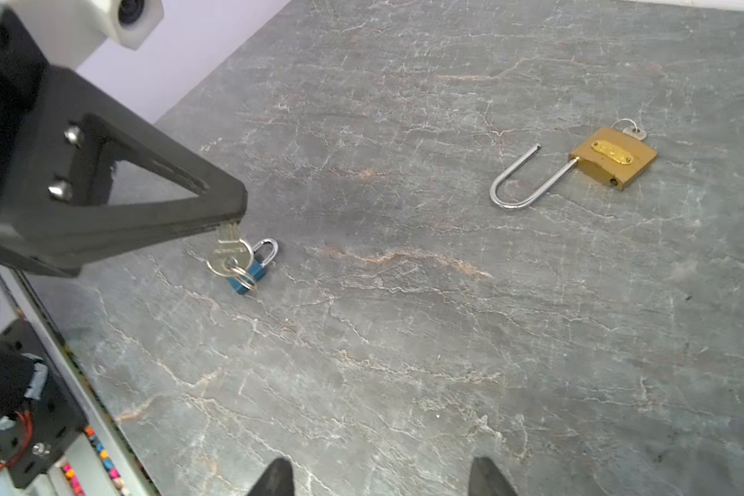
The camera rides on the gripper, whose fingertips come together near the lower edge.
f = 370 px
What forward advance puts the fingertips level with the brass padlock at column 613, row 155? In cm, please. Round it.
28 centimetres

